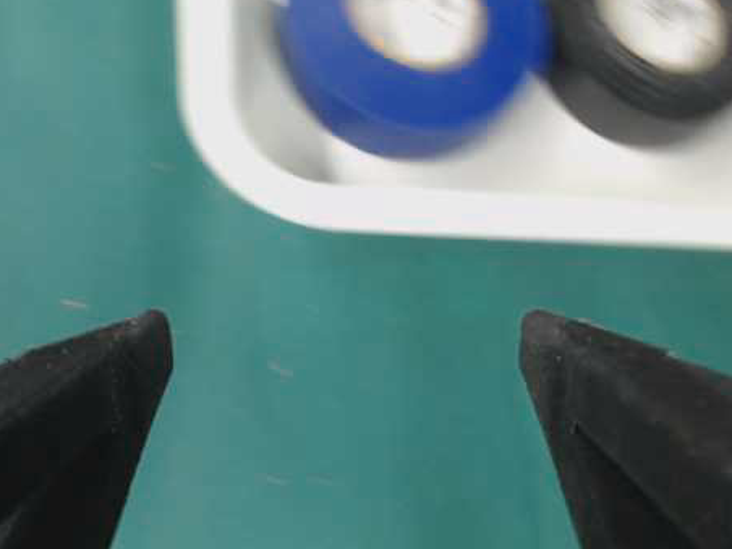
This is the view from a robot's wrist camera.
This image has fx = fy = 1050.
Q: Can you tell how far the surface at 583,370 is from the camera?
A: about 12.4 centimeters
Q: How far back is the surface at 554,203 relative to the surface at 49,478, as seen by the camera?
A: about 14.4 centimeters
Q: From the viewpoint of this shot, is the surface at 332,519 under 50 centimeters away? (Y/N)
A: Y
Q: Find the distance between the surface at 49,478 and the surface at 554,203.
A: about 17.0 centimeters
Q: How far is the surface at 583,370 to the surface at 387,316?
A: about 16.0 centimeters
